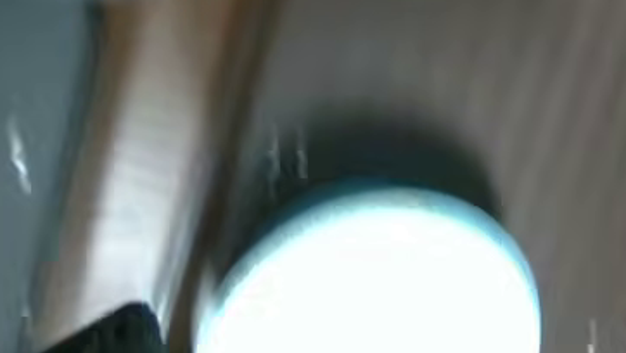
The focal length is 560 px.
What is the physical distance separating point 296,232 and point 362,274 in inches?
1.18

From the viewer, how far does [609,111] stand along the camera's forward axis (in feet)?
0.758

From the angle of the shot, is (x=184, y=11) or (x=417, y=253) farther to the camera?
(x=417, y=253)

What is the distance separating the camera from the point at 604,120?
9.11 inches

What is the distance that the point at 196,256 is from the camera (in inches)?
8.64

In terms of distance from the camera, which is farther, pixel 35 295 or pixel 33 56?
pixel 35 295

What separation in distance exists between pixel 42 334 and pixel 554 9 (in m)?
0.230

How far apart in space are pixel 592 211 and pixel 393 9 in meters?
0.130

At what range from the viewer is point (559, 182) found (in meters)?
0.236

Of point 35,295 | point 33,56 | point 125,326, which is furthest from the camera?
point 35,295

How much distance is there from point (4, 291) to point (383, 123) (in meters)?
0.145

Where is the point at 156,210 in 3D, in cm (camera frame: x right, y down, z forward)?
(-5.5, 1.2, 21.4)

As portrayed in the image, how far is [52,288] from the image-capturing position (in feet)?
0.711

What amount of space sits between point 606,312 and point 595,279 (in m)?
0.019

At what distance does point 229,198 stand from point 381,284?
0.067m

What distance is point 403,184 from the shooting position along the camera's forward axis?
0.225 meters

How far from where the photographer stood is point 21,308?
0.705 feet

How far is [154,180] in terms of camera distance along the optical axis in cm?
21.1

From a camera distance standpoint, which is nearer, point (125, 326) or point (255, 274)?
point (125, 326)

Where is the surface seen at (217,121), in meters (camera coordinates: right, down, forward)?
(-0.034, -0.020, 0.208)

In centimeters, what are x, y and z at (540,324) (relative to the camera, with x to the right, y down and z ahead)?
(10.5, 6.9, 25.3)

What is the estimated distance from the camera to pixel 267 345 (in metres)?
0.217

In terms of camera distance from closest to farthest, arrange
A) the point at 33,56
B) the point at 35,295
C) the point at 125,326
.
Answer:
1. the point at 125,326
2. the point at 33,56
3. the point at 35,295
